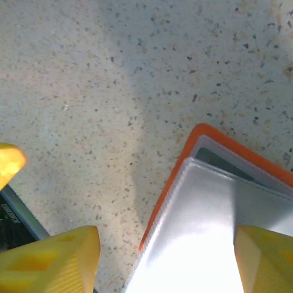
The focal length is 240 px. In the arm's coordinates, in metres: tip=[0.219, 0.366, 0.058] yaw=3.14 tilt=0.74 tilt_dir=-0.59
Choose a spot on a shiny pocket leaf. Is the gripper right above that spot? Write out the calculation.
Shiny pocket leaf: pixel (205, 225)
Going straight down, the gripper lands at: (193, 222)
Offset right in the picture ~ 0.005 m
Offset up in the picture ~ 0.000 m
Picture right, in the arm's axes = (cos(yaw), sin(yaw)) = (cos(3.14), sin(3.14)) = (-1.000, 0.002)
Picture up, in the arm's axes = (-sin(yaw), cos(yaw)) = (-0.002, -1.000)
Move = offset right * picture right + offset up * picture up = 0.005 * (-1.000, 0.002) + 0.000 * (-0.002, -1.000) = (-0.005, 0.000) m
Goal = tip + move = (0.219, 0.366) + (-0.005, 0.000) = (0.214, 0.366) m
Length of the move = sqrt((-0.005)**2 + 0.000**2) = 0.005 m
Lined up (within 0.02 m)? 0.005 < 0.02, so yes
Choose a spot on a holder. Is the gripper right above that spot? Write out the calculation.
Holder: pixel (217, 137)
Going straight down, the gripper lands at: (193, 222)
Offset right in the picture ~ 0.001 m
Offset up in the picture ~ 0.038 m
Picture right, in the arm's axes = (cos(yaw), sin(yaw)) = (cos(3.14), sin(3.14)) = (-1.000, 0.002)
Picture up, in the arm's axes = (-sin(yaw), cos(yaw)) = (-0.002, -1.000)
Move = offset right * picture right + offset up * picture up = 0.001 * (-1.000, 0.002) + 0.038 * (-0.002, -1.000) = (-0.001, -0.038) m
Goal = tip + move = (0.219, 0.366) + (-0.001, -0.038) = (0.218, 0.328) m
Length of the move = sqrt((-0.001)**2 + (-0.038)**2) = 0.038 m
Lined up (within 0.02 m)? 0.038 >= 0.02, so no
